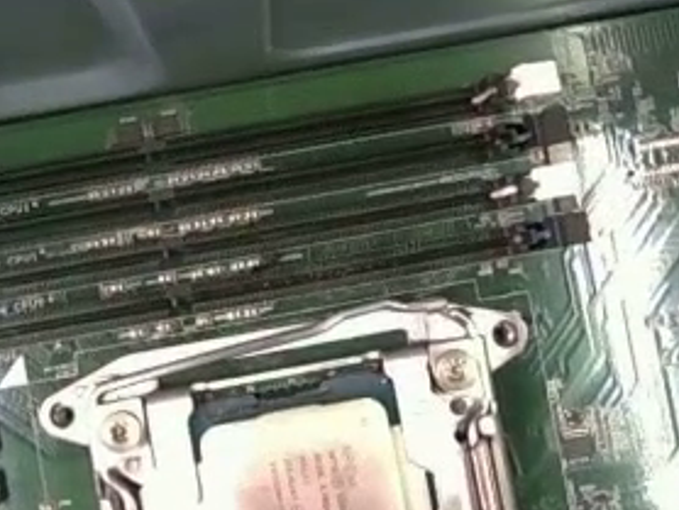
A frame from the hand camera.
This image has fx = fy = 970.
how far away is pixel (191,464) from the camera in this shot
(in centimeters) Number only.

19.6

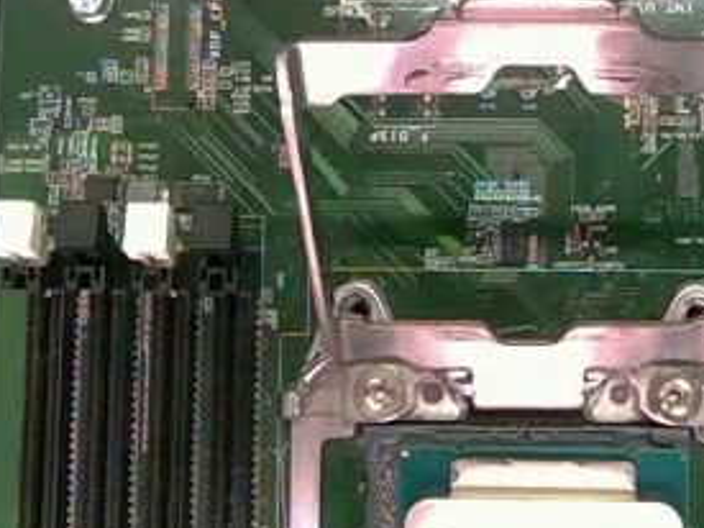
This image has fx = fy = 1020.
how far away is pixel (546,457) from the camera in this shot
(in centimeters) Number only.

15.8

